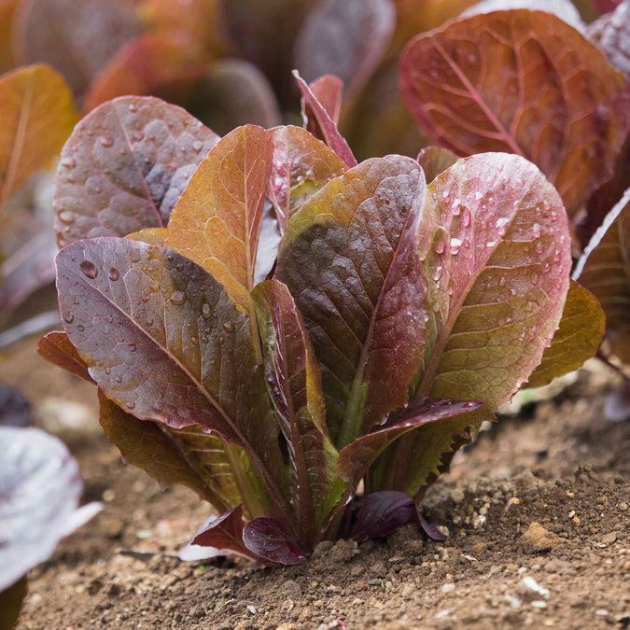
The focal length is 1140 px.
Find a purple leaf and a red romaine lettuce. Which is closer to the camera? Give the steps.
Purple leaf: pixel (126, 167), depth ≈ 41.8 cm
Red romaine lettuce: pixel (305, 332), depth ≈ 35.5 cm
Depths: 35.5 < 41.8
Closer to the camera: red romaine lettuce
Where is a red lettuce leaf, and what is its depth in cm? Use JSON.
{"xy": [362, 287], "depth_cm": 37.3}
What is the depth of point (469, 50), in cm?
45.1
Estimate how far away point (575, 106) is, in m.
0.458
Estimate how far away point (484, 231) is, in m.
0.360
